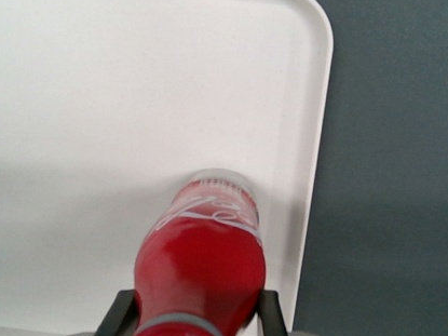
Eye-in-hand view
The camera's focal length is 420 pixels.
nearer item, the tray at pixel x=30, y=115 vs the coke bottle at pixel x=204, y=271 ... the coke bottle
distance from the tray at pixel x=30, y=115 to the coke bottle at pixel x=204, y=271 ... 0.193 m
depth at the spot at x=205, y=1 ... 0.256 m
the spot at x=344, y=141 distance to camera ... 0.272 m
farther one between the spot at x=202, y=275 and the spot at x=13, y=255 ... the spot at x=13, y=255
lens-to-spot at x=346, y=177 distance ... 0.276 m
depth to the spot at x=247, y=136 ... 0.271 m
